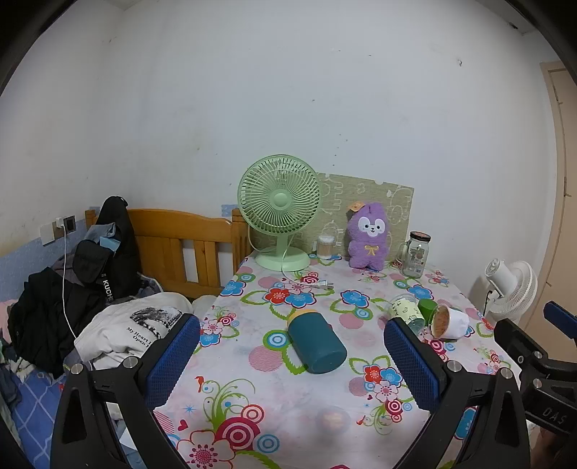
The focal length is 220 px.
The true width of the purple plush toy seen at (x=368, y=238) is 133 mm.
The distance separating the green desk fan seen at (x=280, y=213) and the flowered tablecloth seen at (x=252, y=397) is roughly 425 mm.
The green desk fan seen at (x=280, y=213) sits 557 mm from the camera.
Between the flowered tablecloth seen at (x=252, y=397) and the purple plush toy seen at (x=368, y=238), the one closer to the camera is the flowered tablecloth.
